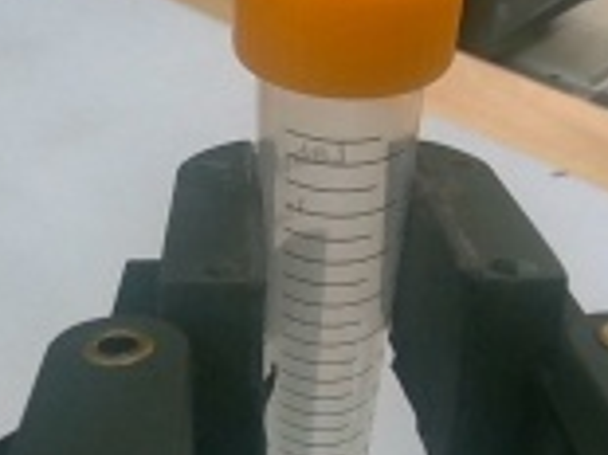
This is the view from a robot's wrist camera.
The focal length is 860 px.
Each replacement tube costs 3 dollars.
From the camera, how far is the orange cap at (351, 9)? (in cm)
6.4 centimetres.
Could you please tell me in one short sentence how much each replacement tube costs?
Each replacement tube costs 3 dollars.
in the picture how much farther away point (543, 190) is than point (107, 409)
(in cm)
34.1 centimetres.
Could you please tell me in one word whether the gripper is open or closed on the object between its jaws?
Closed
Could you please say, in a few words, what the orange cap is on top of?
A clear tube with markings
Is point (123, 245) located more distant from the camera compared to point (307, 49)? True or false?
True.
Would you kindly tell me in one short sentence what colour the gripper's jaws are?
The gripper's jaws are dark grey.
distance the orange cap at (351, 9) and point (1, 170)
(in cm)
37.7 centimetres.
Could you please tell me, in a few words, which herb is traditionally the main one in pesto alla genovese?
Fresh basil
